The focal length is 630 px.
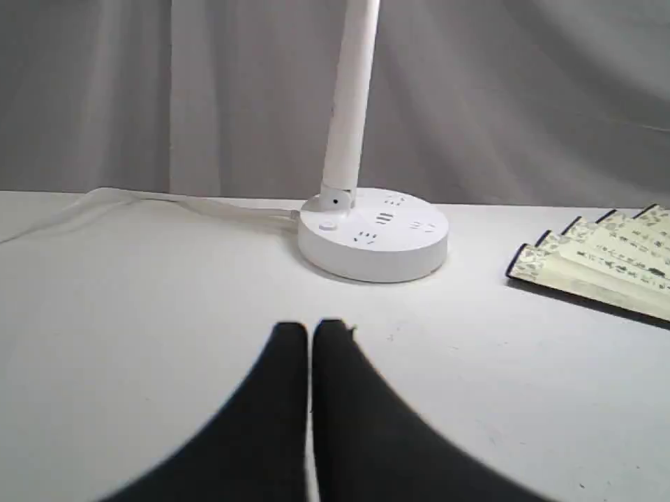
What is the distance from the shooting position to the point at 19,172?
1.384 metres

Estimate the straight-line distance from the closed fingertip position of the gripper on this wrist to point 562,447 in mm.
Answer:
329

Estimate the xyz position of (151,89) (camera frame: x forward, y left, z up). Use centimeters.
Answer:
(131.9, 39.5, 34.7)

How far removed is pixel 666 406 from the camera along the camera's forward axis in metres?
0.446

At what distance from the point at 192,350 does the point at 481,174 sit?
1298 mm

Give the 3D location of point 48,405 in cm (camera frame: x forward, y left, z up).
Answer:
(39.9, 18.2, -9.8)

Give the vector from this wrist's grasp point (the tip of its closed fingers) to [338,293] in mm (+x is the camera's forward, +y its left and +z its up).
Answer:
(419, -8, -14)

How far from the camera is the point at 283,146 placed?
139.8cm

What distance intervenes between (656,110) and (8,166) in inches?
60.29

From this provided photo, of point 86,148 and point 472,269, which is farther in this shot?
point 86,148

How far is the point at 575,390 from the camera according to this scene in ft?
1.489

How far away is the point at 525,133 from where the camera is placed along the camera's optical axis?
5.252ft

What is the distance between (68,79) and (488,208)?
3.283 feet

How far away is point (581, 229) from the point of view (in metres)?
0.670

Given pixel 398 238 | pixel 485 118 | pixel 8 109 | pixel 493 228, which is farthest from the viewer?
pixel 485 118

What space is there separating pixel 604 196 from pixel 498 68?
0.459 m

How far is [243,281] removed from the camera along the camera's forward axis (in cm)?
54.9

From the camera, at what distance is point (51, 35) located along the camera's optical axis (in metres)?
1.284

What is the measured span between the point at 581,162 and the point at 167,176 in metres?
1.037

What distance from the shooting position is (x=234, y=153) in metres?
1.387

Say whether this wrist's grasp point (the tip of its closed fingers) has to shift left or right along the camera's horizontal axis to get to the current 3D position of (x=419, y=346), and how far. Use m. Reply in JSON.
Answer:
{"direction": "right", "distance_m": 0.069}

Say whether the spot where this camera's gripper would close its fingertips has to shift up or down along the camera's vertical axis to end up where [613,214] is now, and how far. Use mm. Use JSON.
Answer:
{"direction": "up", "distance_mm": 63}

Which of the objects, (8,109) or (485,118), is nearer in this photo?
(8,109)

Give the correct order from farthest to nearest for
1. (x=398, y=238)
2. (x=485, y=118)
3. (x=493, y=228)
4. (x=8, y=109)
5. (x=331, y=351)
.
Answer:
1. (x=485, y=118)
2. (x=8, y=109)
3. (x=493, y=228)
4. (x=398, y=238)
5. (x=331, y=351)

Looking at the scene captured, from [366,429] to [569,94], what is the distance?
5.327ft

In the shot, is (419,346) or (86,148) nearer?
(419,346)

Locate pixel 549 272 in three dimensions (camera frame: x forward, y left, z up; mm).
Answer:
(581, -192, -18)
